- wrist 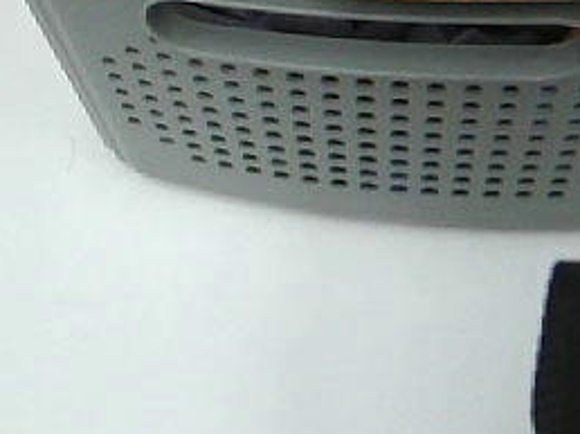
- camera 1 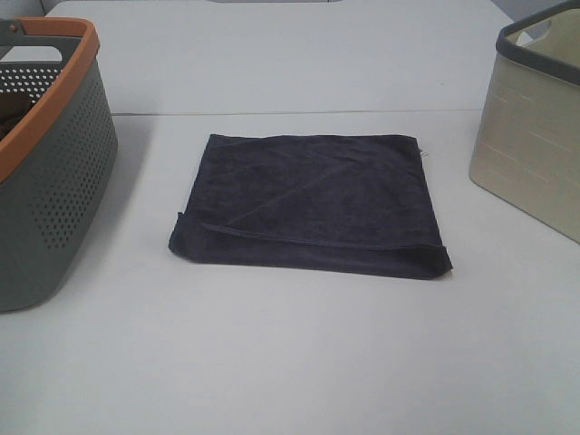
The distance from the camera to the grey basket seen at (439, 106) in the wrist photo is 33.0 cm.
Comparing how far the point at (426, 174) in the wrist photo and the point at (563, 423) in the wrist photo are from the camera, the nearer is the point at (563, 423) in the wrist photo.
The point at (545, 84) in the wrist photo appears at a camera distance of 31.2 cm.
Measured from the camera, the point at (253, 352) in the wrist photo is 40.5 cm away.
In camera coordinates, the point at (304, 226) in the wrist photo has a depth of 42.4 cm.
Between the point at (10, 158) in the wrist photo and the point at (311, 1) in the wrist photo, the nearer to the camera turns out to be the point at (311, 1) in the wrist photo.
